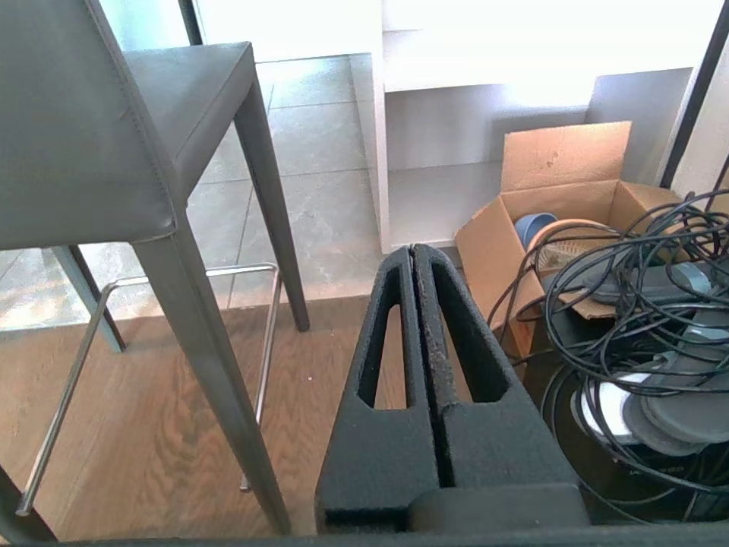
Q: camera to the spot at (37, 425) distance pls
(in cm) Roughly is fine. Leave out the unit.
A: 90
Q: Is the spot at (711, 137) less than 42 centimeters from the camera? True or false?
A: False
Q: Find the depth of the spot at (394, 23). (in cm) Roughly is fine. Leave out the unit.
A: 108
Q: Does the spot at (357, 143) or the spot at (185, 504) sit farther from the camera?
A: spot at (357, 143)
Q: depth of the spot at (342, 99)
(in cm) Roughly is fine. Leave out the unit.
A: 201
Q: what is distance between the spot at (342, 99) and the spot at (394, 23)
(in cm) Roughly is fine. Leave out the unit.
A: 96
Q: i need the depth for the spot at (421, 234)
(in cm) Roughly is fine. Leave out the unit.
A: 106
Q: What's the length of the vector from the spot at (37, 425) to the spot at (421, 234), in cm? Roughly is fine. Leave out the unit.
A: 83
